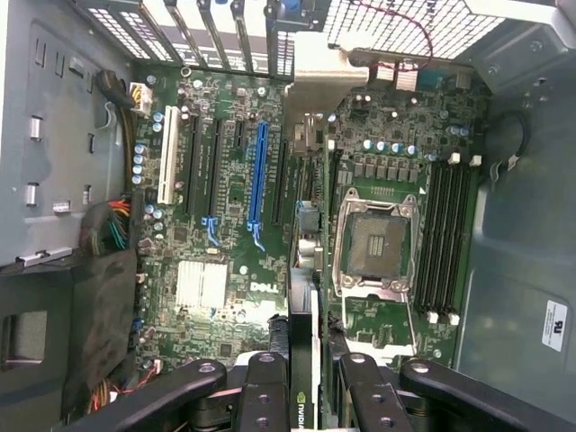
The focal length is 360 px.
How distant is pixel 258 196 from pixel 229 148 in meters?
0.05

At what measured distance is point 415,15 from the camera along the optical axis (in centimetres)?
22.1

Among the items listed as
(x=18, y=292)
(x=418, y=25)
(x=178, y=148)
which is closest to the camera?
(x=18, y=292)

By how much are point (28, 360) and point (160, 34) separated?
0.23 metres

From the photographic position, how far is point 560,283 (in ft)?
0.76

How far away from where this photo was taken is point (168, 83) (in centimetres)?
31.9

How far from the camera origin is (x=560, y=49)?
0.20m

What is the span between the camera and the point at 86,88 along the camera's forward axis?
250 millimetres

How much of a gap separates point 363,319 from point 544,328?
5.71 inches

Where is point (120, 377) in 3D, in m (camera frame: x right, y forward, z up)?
(-0.145, 0.305, -0.137)

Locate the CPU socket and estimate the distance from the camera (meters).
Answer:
(374,248), 0.333 meters

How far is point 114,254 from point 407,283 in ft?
0.84

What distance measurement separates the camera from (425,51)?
28.1 centimetres

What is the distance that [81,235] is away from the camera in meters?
0.26

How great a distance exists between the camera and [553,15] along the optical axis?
0.19m

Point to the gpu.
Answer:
(306, 270)

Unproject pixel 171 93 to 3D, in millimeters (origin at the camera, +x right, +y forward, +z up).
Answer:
(-105, 320, 115)

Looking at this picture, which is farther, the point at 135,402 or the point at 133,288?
the point at 133,288

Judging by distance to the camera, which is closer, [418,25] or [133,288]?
[418,25]
